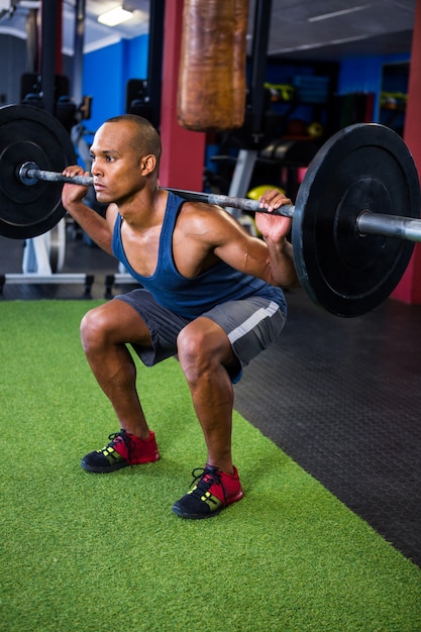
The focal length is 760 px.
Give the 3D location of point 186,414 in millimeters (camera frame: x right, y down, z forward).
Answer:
(-91, 371, 2855)

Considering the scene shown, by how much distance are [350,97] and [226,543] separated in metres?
11.6

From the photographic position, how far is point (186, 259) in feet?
6.72

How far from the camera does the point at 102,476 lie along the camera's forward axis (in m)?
2.30

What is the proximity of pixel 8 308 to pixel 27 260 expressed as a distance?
987mm

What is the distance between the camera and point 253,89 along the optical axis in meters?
5.32

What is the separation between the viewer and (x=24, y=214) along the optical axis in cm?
278

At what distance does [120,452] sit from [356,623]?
956 mm

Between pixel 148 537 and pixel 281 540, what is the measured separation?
34 cm

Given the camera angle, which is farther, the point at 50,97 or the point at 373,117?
the point at 373,117

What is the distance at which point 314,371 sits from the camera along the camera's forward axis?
11.7ft

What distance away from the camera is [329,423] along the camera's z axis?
2.89 meters

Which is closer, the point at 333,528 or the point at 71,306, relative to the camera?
the point at 333,528

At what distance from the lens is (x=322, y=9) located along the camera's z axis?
879cm

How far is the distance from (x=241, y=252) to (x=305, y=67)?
1273cm

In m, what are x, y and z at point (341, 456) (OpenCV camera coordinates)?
(0.45, 0.48, 2.57)

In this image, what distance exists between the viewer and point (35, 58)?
720 cm

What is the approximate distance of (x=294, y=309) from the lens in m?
4.90

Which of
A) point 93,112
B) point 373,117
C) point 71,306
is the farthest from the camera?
point 93,112

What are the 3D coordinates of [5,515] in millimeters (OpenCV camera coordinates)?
(-543, 529, 2010)

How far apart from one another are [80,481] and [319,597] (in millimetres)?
842

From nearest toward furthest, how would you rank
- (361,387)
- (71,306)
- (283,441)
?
1. (283,441)
2. (361,387)
3. (71,306)
